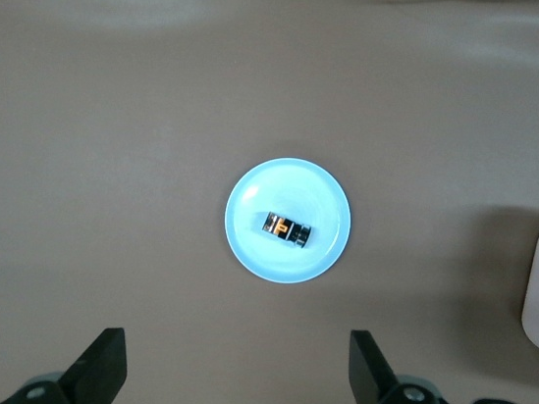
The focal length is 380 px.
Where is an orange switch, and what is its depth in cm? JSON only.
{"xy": [287, 228], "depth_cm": 54.4}
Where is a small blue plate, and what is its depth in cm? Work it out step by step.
Location: (288, 177)
Endpoints: (225, 221), (350, 221)
Apparent size = 350 - 225 = 125 px
Physical size: about 18.7 cm
Distance from the camera = focal length * physical size / apparent size = 380 * 18.7 / 125 = 56.8 cm
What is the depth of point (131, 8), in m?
0.60
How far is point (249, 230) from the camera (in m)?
0.58
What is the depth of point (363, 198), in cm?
57.6
